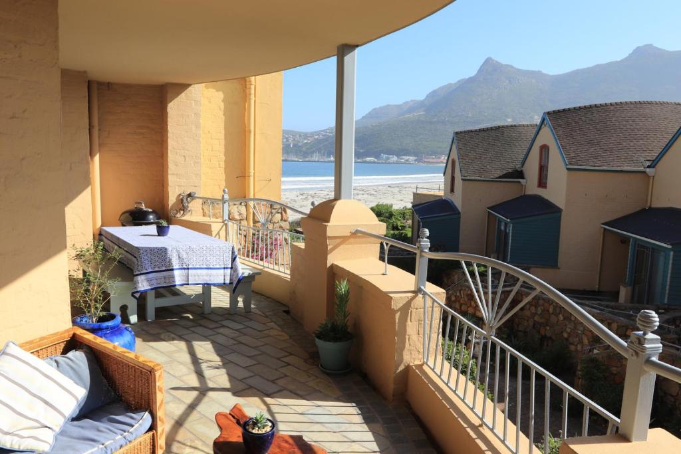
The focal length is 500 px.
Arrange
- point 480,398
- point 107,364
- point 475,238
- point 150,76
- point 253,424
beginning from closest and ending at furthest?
point 253,424
point 107,364
point 480,398
point 150,76
point 475,238

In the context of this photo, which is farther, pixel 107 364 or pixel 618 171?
pixel 618 171

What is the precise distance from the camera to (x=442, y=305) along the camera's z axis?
340 cm

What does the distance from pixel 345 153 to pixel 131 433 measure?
3.16 m

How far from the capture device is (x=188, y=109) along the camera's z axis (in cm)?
864

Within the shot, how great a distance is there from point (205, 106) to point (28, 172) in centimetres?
749

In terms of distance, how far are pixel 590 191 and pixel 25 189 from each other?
1619 cm

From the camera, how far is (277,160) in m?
11.0

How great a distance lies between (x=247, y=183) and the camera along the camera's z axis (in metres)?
10.6

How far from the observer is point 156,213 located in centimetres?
864

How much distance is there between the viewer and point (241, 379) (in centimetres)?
400

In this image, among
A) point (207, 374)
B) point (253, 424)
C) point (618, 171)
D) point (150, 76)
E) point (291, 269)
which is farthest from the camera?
point (618, 171)

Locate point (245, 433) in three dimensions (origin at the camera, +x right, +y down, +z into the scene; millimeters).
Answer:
(-423, 916, 2217)

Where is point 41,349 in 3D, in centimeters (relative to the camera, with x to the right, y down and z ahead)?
(-166, 68, 278)

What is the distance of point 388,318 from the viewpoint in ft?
12.2

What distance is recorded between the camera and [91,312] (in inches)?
147

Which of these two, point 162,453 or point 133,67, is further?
point 133,67

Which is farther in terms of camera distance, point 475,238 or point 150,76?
point 475,238

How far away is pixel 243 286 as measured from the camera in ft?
19.0

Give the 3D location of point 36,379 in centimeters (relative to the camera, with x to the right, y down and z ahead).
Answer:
(-144, 72, 237)

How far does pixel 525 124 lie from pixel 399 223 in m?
8.40

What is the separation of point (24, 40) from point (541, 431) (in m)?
9.80

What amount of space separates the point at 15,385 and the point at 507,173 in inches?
777
